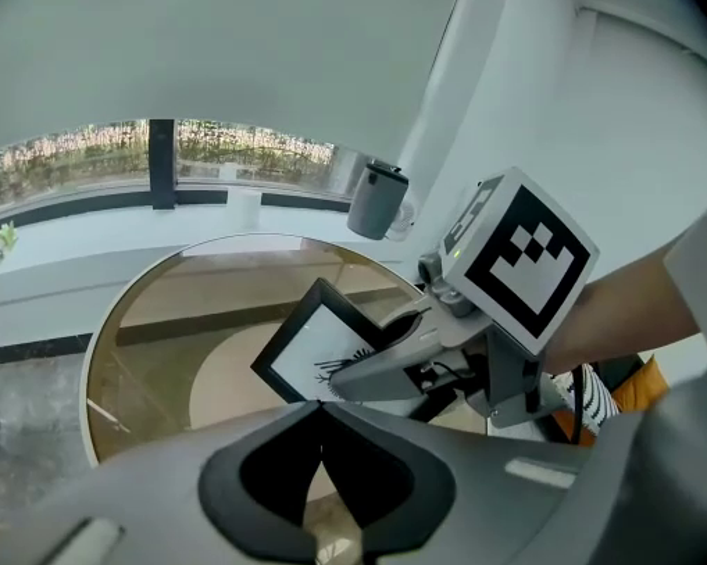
<question>Could you estimate how far point [307, 186] is from the camera, in m?</question>
<answer>about 0.998 m</answer>
<question>Say the depth of point [497, 354]. I need it in m.</question>
<answer>about 0.105 m</answer>
<question>What's the camera depth reading for the grey bin, in m?</question>
<answer>about 0.804 m</answer>
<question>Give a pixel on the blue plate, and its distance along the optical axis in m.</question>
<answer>not in view</answer>
